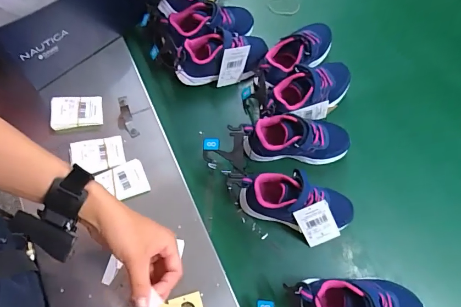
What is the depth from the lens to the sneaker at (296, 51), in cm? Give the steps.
Edge pixels: (260, 66), (330, 29)
Actual span across the line of sight ≈ 14.0 cm
Span in the image = √((330 - 260)² + (66 - 29)²) = 79 px
Focal length ≈ 350 px
Distance = focal length · actual span / span in the image = 350 · 14.0 / 79 = 62.0 cm
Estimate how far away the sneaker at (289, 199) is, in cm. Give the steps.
Edge pixels: (241, 183), (353, 218)
Actual span across the line of sight ≈ 17.6 cm
Span in the image = √((353 - 241)² + (218 - 183)²) = 117 px
Distance = focal length · actual span / span in the image = 350 · 17.6 / 117 = 52.6 cm
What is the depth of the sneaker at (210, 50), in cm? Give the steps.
Edge pixels: (175, 62), (268, 48)
Actual span across the line of sight ≈ 16.4 cm
Span in the image = √((268 - 175)² + (62 - 48)²) = 94 px
Distance = focal length · actual span / span in the image = 350 · 16.4 / 94 = 61.1 cm
